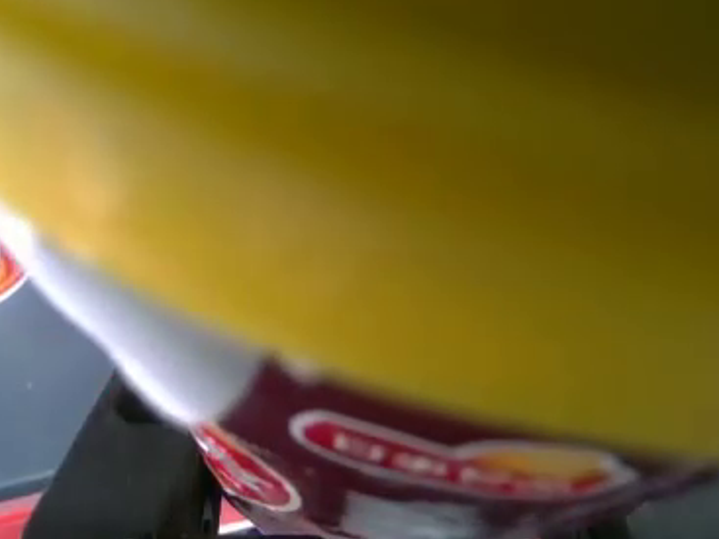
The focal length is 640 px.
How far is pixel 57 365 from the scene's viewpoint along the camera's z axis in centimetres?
29.9

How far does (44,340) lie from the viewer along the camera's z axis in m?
0.31

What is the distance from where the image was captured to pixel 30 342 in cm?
30.7

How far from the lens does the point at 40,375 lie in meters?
0.30

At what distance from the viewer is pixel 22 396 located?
290 millimetres
